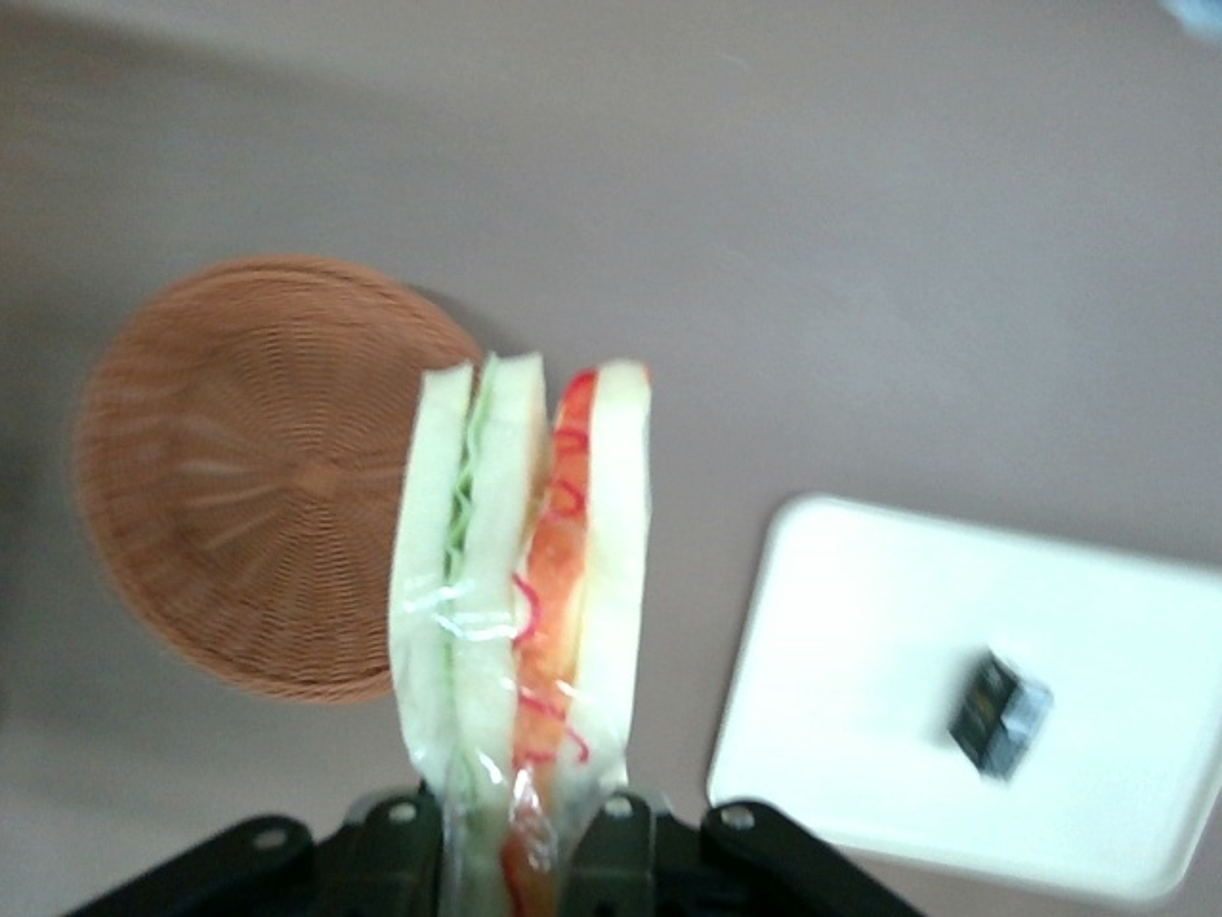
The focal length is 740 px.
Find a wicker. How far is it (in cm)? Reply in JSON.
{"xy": [249, 411], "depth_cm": 50.7}
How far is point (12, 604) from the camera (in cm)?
54.6
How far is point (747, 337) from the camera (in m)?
0.506
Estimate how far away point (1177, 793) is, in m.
0.558
